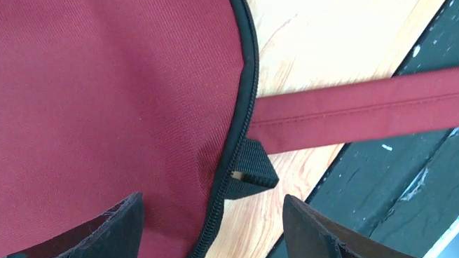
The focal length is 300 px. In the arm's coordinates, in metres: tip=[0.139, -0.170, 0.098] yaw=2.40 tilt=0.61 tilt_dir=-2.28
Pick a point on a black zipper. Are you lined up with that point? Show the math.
Black zipper: pixel (209, 233)
Spot straight below the gripper: (212, 199)
Offset right in the picture ≈ -0.001 m
Offset up in the picture ≈ -0.018 m
Picture right, in the arm's axes = (cos(yaw), sin(yaw)) = (cos(2.40), sin(2.40)) = (-0.737, 0.675)
Picture up, in the arm's axes = (-sin(yaw), cos(yaw)) = (-0.675, -0.737)
Move = offset right × picture right + offset up × picture up = -0.001 × (-0.737, 0.675) + (-0.018) × (-0.675, -0.737) = (0.013, 0.013) m
Goal = tip + move = (0.139, -0.170) + (0.013, 0.013) = (0.152, -0.157) m
Length of the move = √(0.013² + 0.013²) = 0.018 m
Lined up (within 0.02 m)? 0.018 < 0.02, so yes
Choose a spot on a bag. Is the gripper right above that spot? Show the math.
Bag: pixel (85, 90)
Spot straight below the gripper: (212, 199)
Offset right in the picture ≈ -0.068 m
Offset up in the picture ≈ 0.050 m
Picture right, in the arm's axes = (cos(yaw), sin(yaw)) = (cos(2.40), sin(2.40)) = (-0.737, 0.675)
Picture up, in the arm's axes = (-sin(yaw), cos(yaw)) = (-0.675, -0.737)
Move = offset right × picture right + offset up × picture up = -0.068 × (-0.737, 0.675) + 0.050 × (-0.675, -0.737) = (0.016, -0.083) m
Goal = tip + move = (0.139, -0.170) + (0.016, -0.083) = (0.155, -0.253) m
Length of the move = √(0.016² + (-0.083)²) = 0.085 m
Lined up (within 0.02 m)? 0.085 ≥ 0.02, so no
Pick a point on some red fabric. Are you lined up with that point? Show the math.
Red fabric: pixel (454, 97)
Spot straight below the gripper: (212, 199)
Offset right in the picture ≈ 0.172 m
Offset up in the picture ≈ 0.048 m
Picture right, in the arm's axes = (cos(yaw), sin(yaw)) = (cos(2.40), sin(2.40)) = (-0.737, 0.675)
Picture up, in the arm's axes = (-sin(yaw), cos(yaw)) = (-0.675, -0.737)
Move = offset right × picture right + offset up × picture up = 0.172 × (-0.737, 0.675) + 0.048 × (-0.675, -0.737) = (-0.159, 0.081) m
Goal = tip + move = (0.139, -0.170) + (-0.159, 0.081) = (-0.020, -0.089) m
Length of the move = √((-0.159)² + 0.081²) = 0.178 m
Lined up (within 0.02 m)? 0.178 ≥ 0.02, so no
